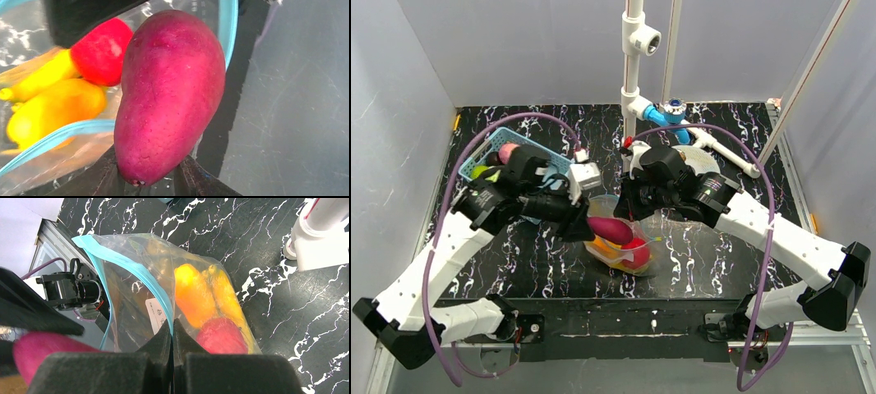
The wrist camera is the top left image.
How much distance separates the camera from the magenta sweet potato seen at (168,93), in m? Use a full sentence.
Measured from the camera, the magenta sweet potato seen at (168,93) is 0.110 meters away.
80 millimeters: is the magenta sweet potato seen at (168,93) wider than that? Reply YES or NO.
NO
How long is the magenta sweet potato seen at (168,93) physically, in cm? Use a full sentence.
Measured along its longest side, the magenta sweet potato seen at (168,93) is about 7.5 centimeters.
